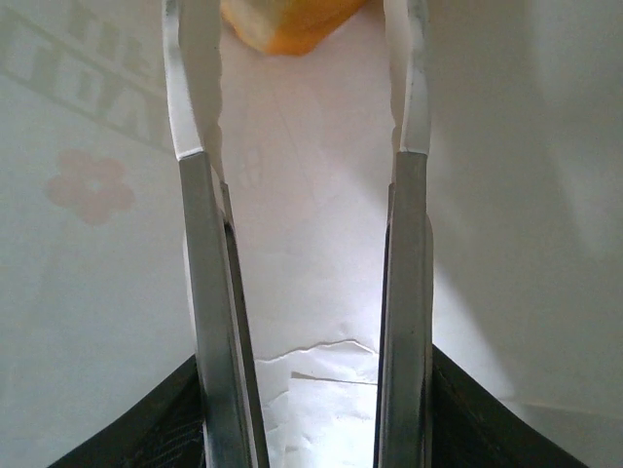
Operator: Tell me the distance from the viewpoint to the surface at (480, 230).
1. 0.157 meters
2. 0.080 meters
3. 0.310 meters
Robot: 1. 0.157 meters
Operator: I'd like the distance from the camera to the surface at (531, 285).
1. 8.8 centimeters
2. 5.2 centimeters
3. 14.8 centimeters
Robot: 3. 14.8 centimeters
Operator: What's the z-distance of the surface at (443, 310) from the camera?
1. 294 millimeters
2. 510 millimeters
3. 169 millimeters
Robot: 3. 169 millimeters
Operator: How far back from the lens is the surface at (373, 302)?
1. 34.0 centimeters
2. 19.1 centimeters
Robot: 2. 19.1 centimeters
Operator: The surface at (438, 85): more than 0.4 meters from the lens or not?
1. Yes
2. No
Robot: 2. No
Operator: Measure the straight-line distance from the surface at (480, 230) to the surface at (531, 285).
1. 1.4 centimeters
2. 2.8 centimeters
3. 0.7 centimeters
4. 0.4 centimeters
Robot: 2. 2.8 centimeters
